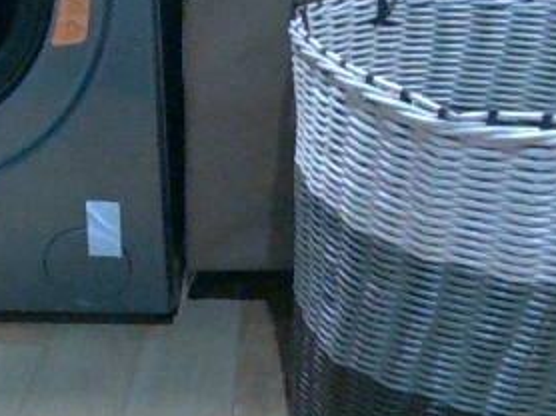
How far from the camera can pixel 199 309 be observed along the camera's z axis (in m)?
1.101

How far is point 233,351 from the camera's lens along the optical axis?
102.1cm

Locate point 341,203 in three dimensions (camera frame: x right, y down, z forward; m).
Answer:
(0.051, -0.003, 0.681)

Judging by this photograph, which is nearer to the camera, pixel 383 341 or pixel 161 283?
pixel 383 341

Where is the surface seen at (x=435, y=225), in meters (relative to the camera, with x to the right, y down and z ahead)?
(0.119, 0.014, 0.629)

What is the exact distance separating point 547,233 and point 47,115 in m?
0.564

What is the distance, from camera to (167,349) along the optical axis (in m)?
1.019

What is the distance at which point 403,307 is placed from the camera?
677 millimetres

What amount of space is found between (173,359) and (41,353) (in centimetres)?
17.3

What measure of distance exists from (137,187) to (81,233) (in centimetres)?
9.4

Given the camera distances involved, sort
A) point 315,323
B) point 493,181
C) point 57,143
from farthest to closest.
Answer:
point 57,143
point 315,323
point 493,181

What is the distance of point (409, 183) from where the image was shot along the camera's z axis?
625 mm

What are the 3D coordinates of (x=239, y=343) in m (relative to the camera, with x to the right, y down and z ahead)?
(-0.052, 0.178, 1.039)

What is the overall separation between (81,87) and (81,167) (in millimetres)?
99

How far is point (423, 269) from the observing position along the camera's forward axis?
0.650 metres

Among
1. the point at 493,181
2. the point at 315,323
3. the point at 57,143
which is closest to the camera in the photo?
the point at 493,181

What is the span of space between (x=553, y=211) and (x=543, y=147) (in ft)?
0.167

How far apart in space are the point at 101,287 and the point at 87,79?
0.273 metres

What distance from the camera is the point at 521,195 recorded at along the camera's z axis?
23.53 inches

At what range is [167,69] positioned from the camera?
0.954 m

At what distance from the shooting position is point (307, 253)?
75.8 cm

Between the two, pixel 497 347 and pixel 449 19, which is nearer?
pixel 497 347

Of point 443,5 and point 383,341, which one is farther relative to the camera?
point 443,5
